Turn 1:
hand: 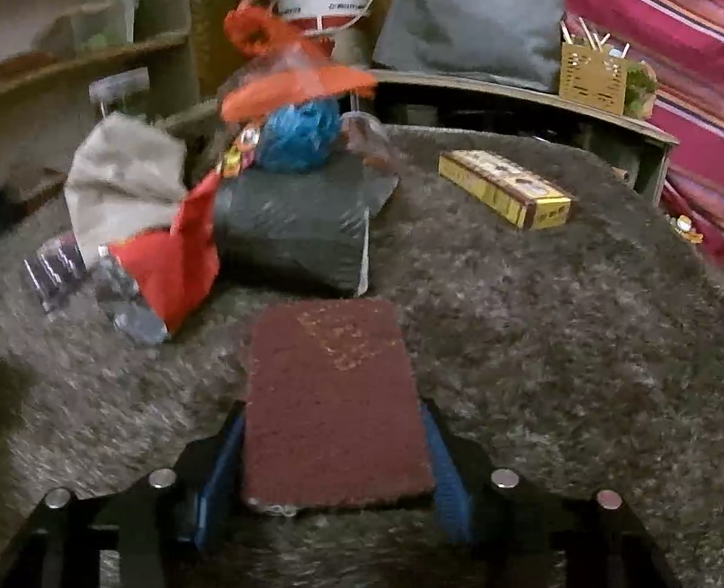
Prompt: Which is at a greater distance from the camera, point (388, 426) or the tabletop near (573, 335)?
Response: tabletop near (573, 335)

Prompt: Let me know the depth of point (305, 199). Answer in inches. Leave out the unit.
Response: 6.7

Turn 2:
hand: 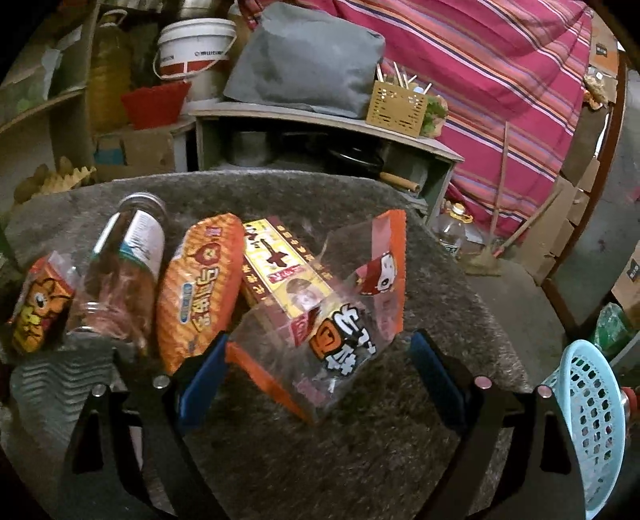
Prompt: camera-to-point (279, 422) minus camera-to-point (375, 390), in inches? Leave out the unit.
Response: -0.8

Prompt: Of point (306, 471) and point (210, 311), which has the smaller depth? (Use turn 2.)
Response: point (306, 471)

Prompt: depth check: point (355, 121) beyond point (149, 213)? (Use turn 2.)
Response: Yep.

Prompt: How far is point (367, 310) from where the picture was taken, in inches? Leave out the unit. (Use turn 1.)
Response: 5.8

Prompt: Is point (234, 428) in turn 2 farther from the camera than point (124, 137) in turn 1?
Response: Nope.

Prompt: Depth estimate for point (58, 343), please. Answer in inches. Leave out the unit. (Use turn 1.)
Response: 6.1

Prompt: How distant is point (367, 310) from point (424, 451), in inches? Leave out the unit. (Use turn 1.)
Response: 2.5

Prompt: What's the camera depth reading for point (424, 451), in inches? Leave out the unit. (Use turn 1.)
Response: 4.0

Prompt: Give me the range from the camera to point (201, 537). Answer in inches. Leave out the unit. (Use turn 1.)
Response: 2.3

